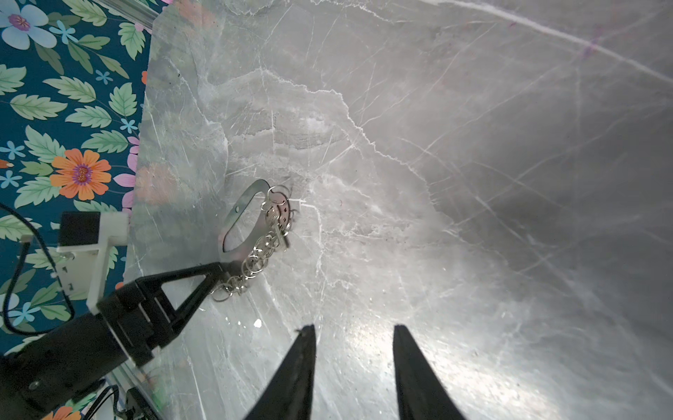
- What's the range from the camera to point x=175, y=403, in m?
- It's 0.347 metres away.
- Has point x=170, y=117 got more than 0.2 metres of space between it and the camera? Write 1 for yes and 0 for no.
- 1
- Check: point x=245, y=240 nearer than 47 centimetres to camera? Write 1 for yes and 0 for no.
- 1
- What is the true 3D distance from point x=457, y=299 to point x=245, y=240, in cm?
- Somewhere around 23.9 centimetres.
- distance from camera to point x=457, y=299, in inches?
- Point x=457, y=299 sits about 6.1 inches away.
